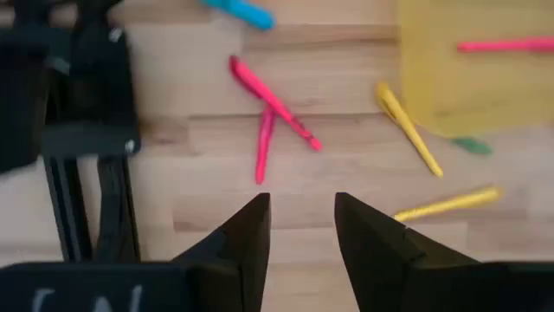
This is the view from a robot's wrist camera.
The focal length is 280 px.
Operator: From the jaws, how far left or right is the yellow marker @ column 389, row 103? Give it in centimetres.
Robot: right: 11.3 cm
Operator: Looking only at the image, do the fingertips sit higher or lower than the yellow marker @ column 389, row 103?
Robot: lower
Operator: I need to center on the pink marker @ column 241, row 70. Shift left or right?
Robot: left
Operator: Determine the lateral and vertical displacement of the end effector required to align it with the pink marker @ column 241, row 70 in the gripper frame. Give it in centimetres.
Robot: left: 5.1 cm; up: 4.2 cm
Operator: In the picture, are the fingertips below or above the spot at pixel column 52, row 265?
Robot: above
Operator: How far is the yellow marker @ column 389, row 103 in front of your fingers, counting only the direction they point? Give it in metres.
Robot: about 0.219 m
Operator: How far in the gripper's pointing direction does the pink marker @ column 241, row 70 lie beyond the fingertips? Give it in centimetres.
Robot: about 21.1 cm
